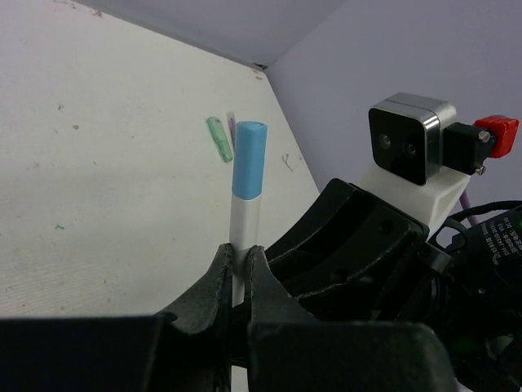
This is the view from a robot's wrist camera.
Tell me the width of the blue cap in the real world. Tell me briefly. Close to 1.1 cm.
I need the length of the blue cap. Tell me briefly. 3.0 cm, roughly.
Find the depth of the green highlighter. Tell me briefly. Around 55.9 cm.
